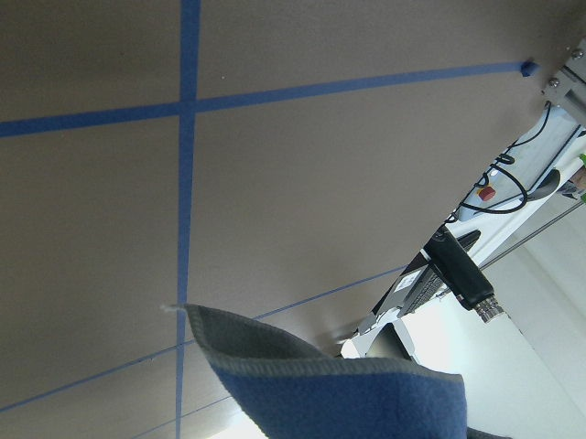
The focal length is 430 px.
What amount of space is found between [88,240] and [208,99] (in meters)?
0.145

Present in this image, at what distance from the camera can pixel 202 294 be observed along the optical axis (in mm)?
474

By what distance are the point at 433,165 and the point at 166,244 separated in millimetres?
299

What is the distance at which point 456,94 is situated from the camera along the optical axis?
383 millimetres

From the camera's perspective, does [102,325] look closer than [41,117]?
No

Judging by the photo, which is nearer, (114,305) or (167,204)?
(167,204)

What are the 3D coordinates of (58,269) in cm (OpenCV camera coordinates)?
(-18.1, 3.7, 32.7)

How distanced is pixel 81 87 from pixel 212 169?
113 millimetres

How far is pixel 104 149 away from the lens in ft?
0.845

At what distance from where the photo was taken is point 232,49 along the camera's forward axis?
243 millimetres

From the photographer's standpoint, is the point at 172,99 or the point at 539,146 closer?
the point at 172,99

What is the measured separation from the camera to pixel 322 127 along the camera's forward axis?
335mm

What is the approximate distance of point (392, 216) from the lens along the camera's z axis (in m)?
0.538

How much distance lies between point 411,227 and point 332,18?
394 mm

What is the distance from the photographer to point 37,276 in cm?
32.3

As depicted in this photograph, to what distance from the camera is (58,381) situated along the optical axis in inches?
19.12

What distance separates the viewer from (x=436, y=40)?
31.5 cm

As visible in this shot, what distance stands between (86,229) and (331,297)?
457 millimetres

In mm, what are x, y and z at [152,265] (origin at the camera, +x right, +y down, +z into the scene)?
(-126, 39, 381)

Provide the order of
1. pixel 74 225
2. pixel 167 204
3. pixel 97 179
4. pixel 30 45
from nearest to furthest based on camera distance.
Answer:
pixel 30 45 < pixel 97 179 < pixel 74 225 < pixel 167 204

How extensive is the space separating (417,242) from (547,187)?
21.96 inches

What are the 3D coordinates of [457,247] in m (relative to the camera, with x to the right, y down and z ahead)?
(0.353, 0.055, 0.919)

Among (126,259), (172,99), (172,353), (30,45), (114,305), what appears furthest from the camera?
(172,353)
